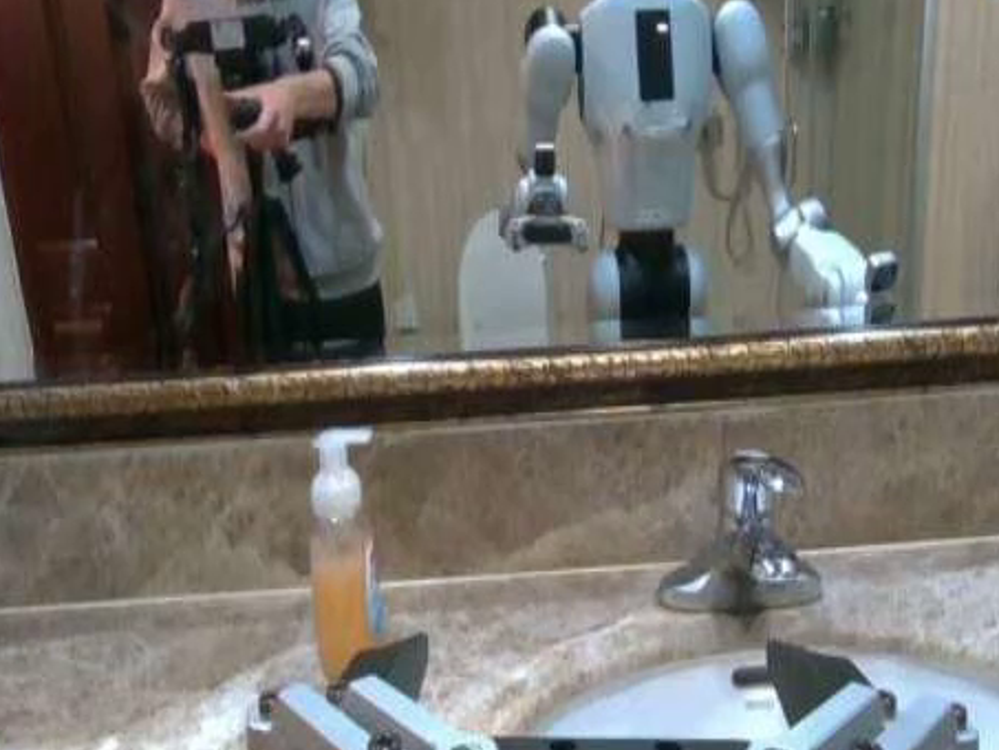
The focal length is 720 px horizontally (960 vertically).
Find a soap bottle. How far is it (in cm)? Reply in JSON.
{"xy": [349, 616], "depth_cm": 56.1}
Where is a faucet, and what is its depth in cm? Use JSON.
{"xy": [746, 572], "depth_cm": 66.1}
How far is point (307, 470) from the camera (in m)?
0.653
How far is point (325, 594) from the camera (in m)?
0.559
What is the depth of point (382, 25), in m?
2.315
